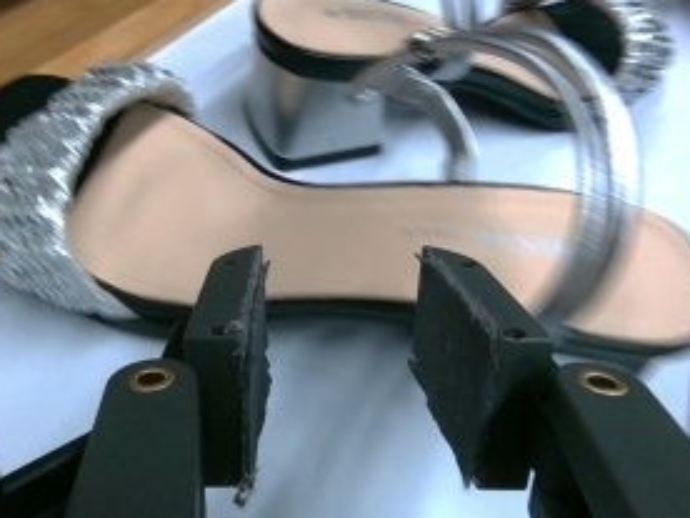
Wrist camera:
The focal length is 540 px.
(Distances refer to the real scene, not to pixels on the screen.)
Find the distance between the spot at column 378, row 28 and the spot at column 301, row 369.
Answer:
Around 13.1 cm, point to point.
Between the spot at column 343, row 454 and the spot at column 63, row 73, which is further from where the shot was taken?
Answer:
the spot at column 63, row 73
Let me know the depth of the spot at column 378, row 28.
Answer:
20.9 cm.
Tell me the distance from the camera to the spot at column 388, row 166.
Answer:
Approximately 24.0 cm.
